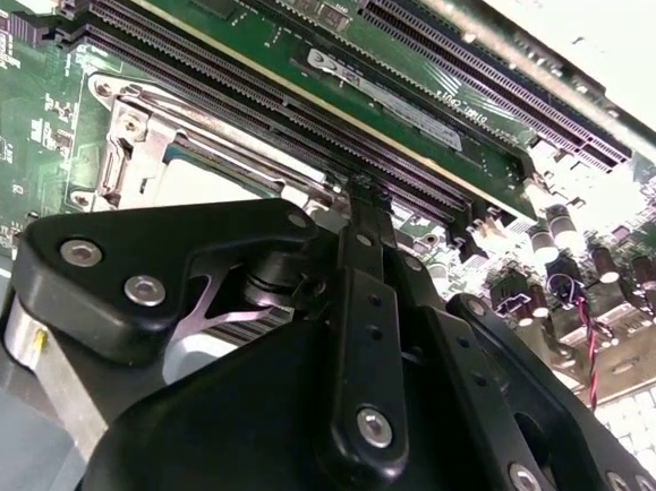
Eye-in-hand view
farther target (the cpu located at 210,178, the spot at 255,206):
The cpu located at 210,178.
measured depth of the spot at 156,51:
13.2 centimetres.
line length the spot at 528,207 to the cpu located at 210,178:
10.2 centimetres.
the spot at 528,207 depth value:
12.4 centimetres.
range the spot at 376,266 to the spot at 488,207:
5.4 centimetres.
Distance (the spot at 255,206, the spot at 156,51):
6.2 centimetres.
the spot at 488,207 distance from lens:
14.2 centimetres.
